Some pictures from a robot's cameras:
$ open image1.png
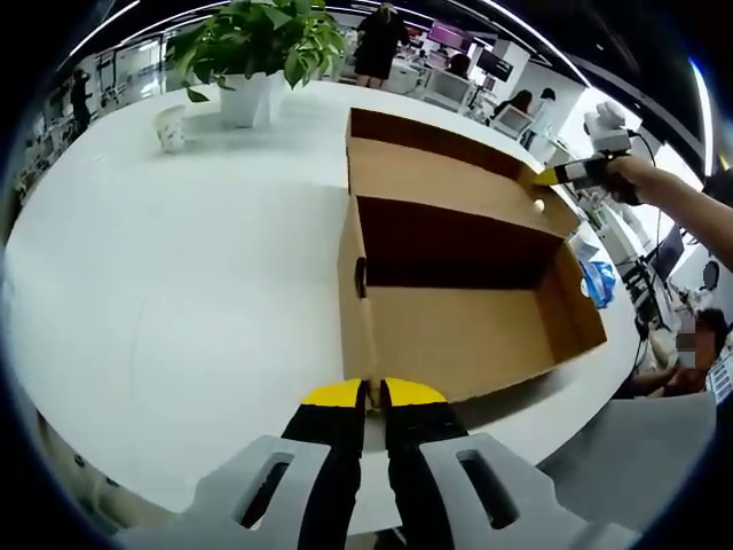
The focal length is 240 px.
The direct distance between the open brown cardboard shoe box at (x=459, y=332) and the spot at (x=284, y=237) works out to 0.214 m.
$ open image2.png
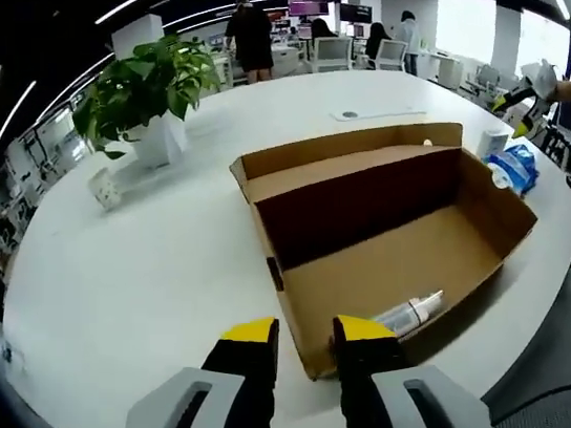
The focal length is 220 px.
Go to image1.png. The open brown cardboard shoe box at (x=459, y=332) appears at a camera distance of 0.227 m.
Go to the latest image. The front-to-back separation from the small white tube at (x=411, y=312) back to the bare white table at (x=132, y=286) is 0.099 m.
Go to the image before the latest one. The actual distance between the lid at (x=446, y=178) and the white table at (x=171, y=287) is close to 0.337 m.
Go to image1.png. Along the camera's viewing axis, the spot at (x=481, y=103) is 2.797 m out.
